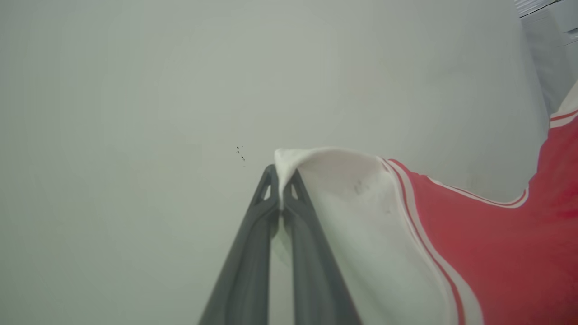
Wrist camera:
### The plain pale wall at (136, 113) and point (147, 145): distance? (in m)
Around 0.069 metres

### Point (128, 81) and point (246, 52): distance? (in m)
Around 0.250 metres

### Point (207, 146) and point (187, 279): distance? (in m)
Around 0.289 metres

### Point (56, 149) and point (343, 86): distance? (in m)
Around 0.625 metres

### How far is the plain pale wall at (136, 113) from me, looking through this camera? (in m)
Around 0.446 metres

